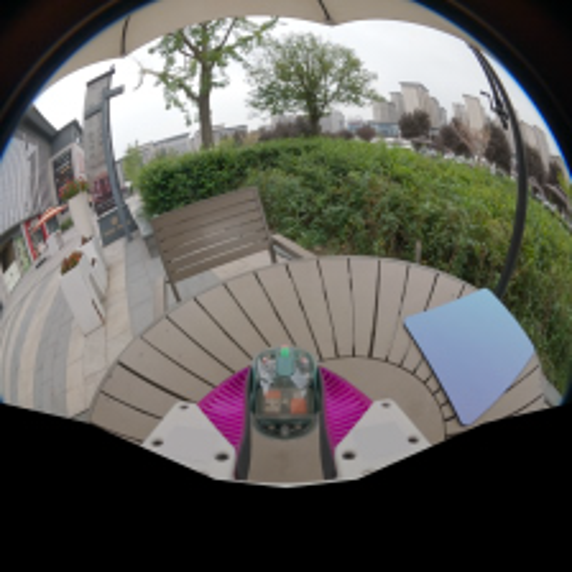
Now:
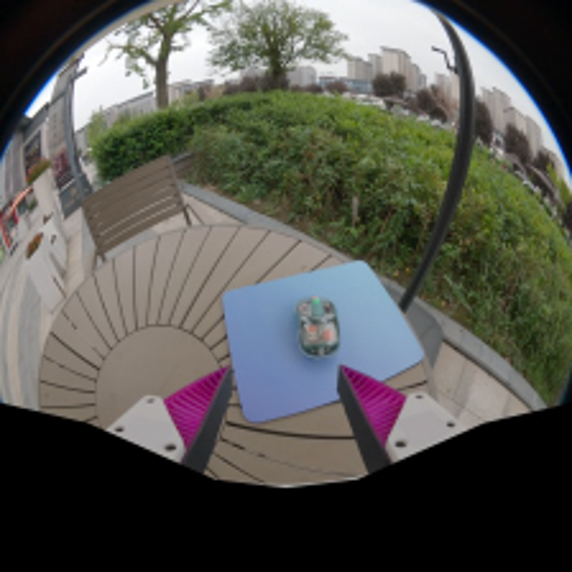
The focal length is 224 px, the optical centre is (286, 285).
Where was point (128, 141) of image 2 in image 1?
[179, 177]
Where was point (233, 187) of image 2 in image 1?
[292, 233]
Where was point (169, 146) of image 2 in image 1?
[220, 187]
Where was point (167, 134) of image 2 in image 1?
[218, 174]
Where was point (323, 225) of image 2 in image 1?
hidden
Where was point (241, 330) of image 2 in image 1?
[435, 351]
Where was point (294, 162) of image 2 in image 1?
[356, 208]
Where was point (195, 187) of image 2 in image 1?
hidden
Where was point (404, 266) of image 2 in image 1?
hidden
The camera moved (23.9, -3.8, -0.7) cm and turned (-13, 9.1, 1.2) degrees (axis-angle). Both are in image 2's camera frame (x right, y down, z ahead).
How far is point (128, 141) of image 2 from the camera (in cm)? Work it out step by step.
Match in image 1: (179, 177)
Lens distortion: too large to triangulate
Depth: about 191.4 cm
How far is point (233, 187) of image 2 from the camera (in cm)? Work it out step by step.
Match in image 1: (292, 233)
Lens distortion: too large to triangulate
Depth: about 210.9 cm
